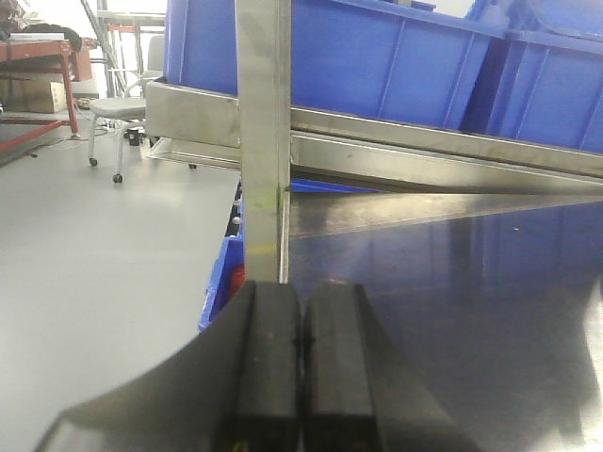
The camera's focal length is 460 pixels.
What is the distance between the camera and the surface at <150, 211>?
That's 233.6 centimeters.
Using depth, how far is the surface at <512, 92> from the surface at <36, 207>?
My estimate is 229.8 centimeters.
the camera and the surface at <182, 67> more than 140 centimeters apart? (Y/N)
N
